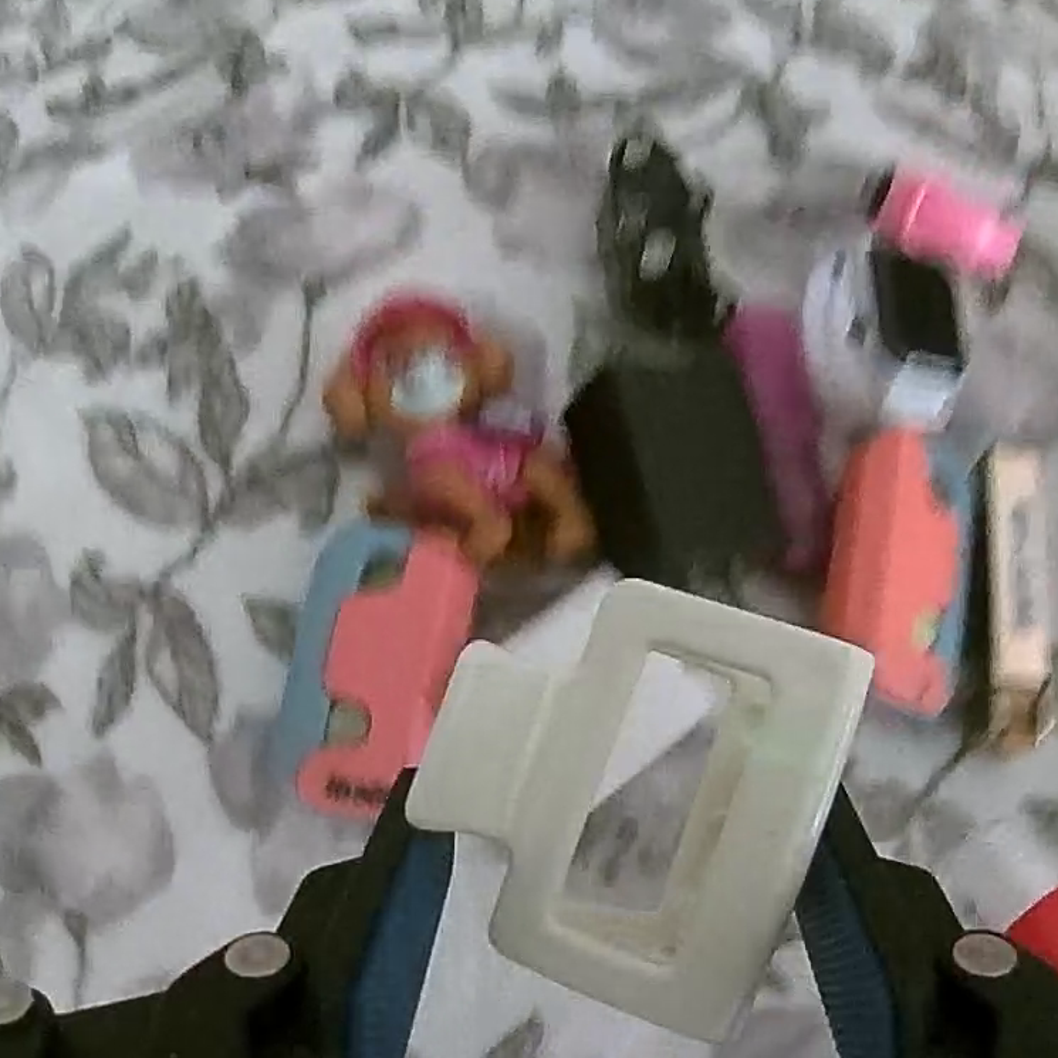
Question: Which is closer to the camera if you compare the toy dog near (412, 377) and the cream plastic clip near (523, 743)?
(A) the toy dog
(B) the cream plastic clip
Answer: B

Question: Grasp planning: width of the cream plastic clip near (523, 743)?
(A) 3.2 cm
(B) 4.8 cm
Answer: B

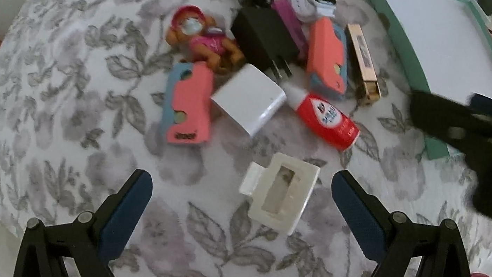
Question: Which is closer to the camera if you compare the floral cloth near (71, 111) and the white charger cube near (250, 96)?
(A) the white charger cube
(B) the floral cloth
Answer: A

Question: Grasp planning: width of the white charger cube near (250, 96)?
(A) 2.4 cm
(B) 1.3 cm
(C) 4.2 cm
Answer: C

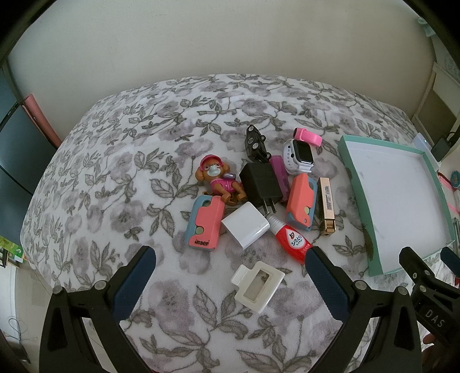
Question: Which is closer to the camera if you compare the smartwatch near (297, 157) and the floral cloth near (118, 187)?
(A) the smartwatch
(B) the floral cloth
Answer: A

